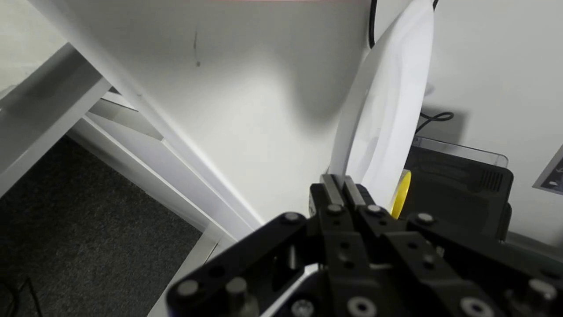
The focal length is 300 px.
Input: Next, the distance between the spot at column 97, row 231 and the spot at column 28, row 79. (in cm) Answer in JSON.
Output: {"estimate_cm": 104.2}
Input: How far into the scene is the spot at column 153, row 123, counting from the camera? (in cm) Answer in JSON.
Output: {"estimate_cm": 20.3}
Input: Which is the far one, the spot at column 324, row 138 or the spot at column 15, row 149? Answer in JSON.
Output: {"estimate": "spot at column 324, row 138"}
Input: Depth-wise, the spot at column 28, row 79 or the spot at column 97, row 231: which comes first? Answer in JSON.
Output: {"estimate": "spot at column 28, row 79"}
Input: Checking: how far is the spot at column 151, row 41 from my camera right now? (in cm) Answer in JSON.
Output: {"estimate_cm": 16.1}
Input: What's the camera depth reading for the spot at column 160, row 77? (in cm) Answer in JSON.
Output: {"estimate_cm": 17.2}
Input: how far is the spot at column 324, row 138 from the spot at column 15, row 149 in real life
(in cm) Answer in JSON.
Output: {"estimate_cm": 30.3}
